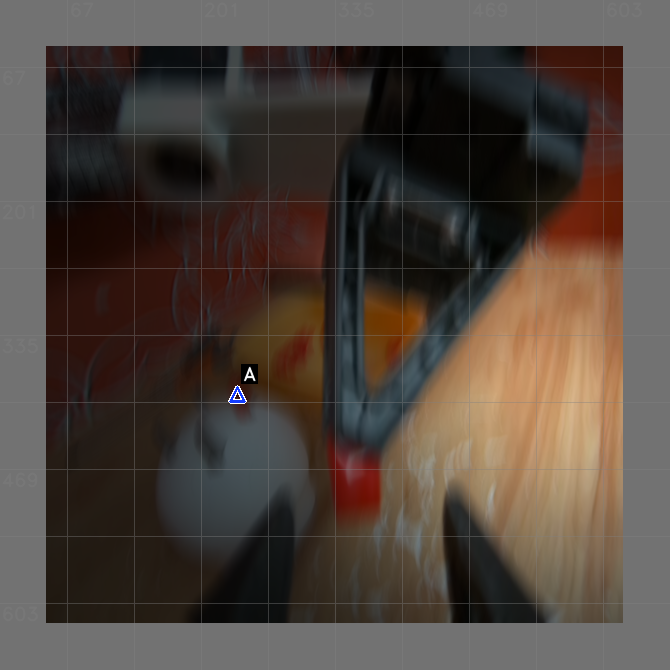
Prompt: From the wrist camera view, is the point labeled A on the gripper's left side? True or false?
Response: true

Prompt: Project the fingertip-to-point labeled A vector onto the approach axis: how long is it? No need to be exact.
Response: approx. 14 cm

